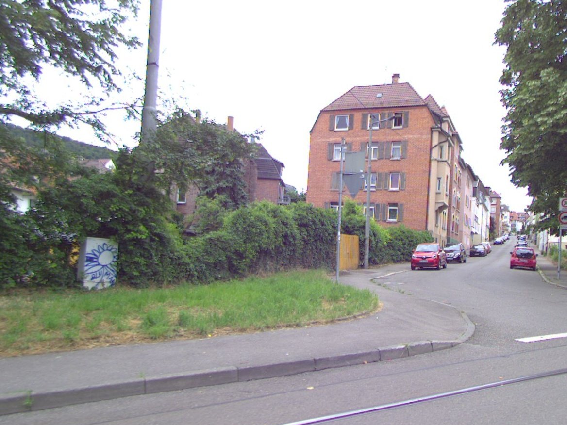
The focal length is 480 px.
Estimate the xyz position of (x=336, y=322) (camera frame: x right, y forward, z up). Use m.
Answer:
(0.91, 8.07, -1.81)

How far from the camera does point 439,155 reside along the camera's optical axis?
151ft

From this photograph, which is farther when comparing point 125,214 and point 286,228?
point 286,228

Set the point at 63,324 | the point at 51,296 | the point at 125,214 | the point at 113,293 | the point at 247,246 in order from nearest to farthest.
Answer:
the point at 63,324 → the point at 51,296 → the point at 113,293 → the point at 125,214 → the point at 247,246

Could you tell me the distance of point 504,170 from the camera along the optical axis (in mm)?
23583

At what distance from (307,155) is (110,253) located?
4075cm

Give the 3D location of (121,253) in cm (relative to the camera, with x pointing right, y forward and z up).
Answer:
(-401, 1223, -98)

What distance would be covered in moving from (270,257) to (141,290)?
741 centimetres

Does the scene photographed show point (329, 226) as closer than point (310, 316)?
No

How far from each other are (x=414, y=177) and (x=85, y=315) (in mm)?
41779

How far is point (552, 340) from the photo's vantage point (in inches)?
282

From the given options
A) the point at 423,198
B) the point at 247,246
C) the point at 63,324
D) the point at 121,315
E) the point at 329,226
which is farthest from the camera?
the point at 423,198

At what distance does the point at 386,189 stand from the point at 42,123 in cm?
3795

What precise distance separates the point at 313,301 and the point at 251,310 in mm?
1830

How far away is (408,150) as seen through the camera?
46653 millimetres

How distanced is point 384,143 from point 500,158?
87.7 feet

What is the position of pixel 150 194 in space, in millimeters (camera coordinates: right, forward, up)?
(-3328, 12443, 425)

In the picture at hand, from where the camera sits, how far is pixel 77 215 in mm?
11275

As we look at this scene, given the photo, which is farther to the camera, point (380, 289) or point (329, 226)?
point (329, 226)

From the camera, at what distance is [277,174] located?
66.2m

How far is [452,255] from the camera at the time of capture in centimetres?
3661

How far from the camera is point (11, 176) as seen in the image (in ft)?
33.8

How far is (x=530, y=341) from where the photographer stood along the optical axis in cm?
705
